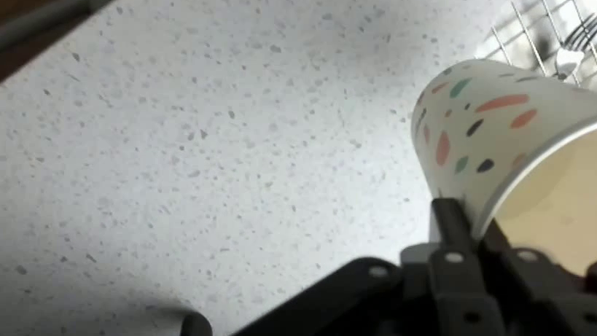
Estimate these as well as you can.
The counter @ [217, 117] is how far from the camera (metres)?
about 0.267 metres
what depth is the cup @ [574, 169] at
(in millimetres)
about 204 millimetres
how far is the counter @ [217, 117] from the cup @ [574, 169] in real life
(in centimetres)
about 16.4 centimetres
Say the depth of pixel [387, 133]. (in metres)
about 0.280 metres
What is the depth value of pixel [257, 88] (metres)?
about 0.262 metres
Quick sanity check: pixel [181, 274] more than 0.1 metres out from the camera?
yes
